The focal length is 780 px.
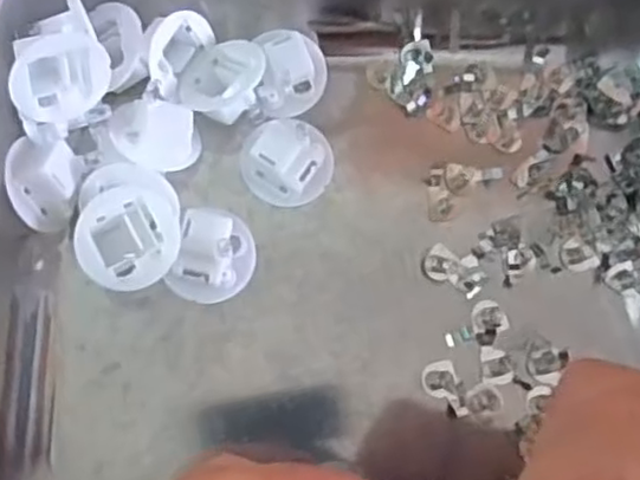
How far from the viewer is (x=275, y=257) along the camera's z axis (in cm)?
27.4

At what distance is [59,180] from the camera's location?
243mm

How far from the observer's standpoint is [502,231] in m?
0.284

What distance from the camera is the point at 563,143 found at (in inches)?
11.60

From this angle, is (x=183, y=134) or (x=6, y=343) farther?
(x=183, y=134)

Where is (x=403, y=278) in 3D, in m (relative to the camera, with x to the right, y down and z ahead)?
(0.028, 0.012, 0.275)

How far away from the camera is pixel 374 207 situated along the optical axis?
283 millimetres

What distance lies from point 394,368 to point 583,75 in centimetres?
13.5

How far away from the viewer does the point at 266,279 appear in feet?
0.891

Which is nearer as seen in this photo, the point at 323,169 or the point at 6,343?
the point at 6,343

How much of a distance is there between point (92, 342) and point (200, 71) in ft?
0.334

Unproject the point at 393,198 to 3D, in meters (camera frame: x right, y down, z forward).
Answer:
(0.026, -0.016, 0.285)

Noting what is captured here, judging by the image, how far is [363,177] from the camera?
28.6cm

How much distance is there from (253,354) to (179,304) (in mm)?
30

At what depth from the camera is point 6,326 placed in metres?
0.233

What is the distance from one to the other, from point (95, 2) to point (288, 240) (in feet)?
0.361

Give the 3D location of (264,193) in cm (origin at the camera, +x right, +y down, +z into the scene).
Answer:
(-2.0, -1.7, 27.8)

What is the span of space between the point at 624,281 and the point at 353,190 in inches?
3.89

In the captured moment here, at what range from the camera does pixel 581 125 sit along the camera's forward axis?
0.301 metres

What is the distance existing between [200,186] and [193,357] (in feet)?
0.200

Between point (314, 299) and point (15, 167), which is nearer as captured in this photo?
point (15, 167)
